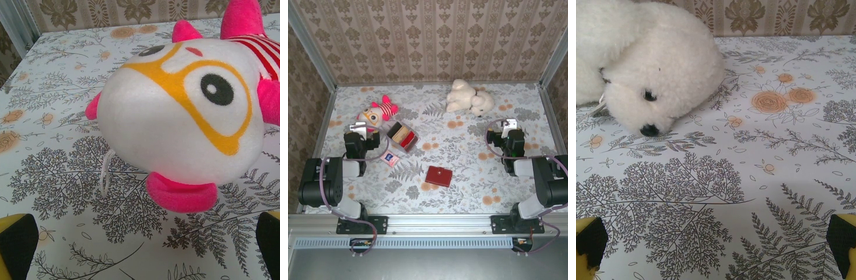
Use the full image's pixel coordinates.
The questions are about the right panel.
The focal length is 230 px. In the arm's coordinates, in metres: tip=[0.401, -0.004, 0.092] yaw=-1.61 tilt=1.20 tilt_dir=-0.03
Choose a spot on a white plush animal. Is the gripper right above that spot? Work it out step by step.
White plush animal: at (625, 64)
Spot straight below the gripper: (721, 275)
Error right in the image: about -0.070 m
Error up in the image: about 0.129 m
Image right, in the arm's axes = (cos(yaw), sin(yaw)) = (cos(-1.61), sin(-1.61)) = (-0.039, -0.999)
Image up, in the arm's axes = (-sin(yaw), cos(yaw)) = (0.999, -0.039)
Move = error right * image right + error up * image up = -0.070 * (-0.039, -0.999) + 0.129 * (0.999, -0.039) = (0.132, 0.065) m
Goal = tip + move = (0.401, -0.004) + (0.132, 0.065) = (0.533, 0.061) m
Distance to move = sqrt(0.132^2 + 0.065^2) = 0.147 m
Lined up (within 0.02 m)? 0.147 >= 0.02, so no
